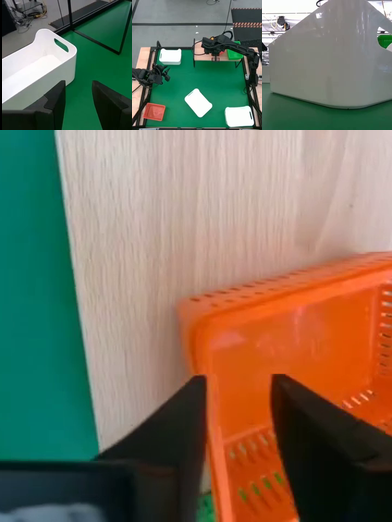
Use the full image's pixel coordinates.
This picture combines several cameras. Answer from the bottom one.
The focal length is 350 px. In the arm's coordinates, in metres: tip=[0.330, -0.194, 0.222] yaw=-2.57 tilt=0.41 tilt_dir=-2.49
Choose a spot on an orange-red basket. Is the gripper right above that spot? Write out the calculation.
Orange-red basket: at (345, 357)
Going straight down, the gripper lands at: (161, 315)
Gap right in the picture ≈ 0.118 m
Gap up in the picture ≈ -0.039 m
Picture right, in the arm's axes = (cos(yaw), sin(yaw)) = (cos(-2.57), sin(-2.57)) = (-0.841, -0.541)
Picture up, in the arm's axes = (-sin(yaw), cos(yaw)) = (0.541, -0.841)
Move = gap right × picture right + gap up × picture up = 0.118 × (-0.841, -0.541) + (-0.039) × (0.541, -0.841) = (-0.120, -0.031) m
New position = tip + move = (0.330, -0.194) + (-0.120, -0.031) = (0.210, -0.225) m
Length of the move = √((-0.120)² + (-0.031)²) = 0.124 m
Lined up (within 0.02 m)? 0.124 ≥ 0.02, so no
